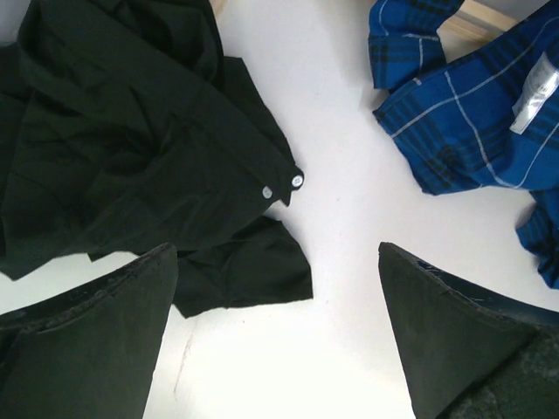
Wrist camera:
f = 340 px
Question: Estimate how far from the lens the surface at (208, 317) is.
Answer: About 0.349 meters from the camera.

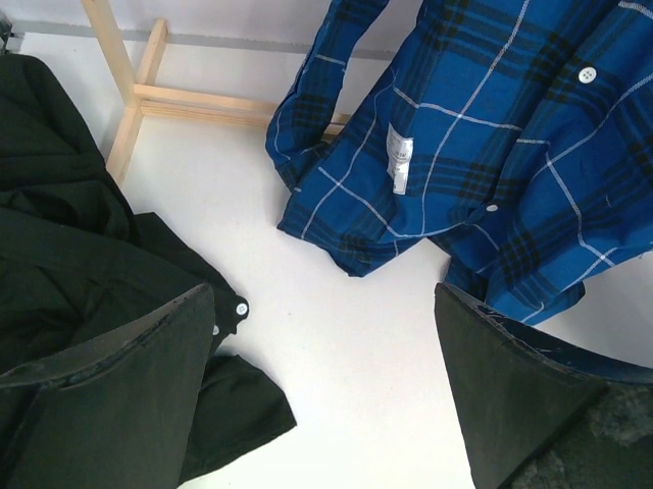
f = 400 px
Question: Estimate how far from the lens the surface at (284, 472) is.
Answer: About 0.360 meters from the camera.

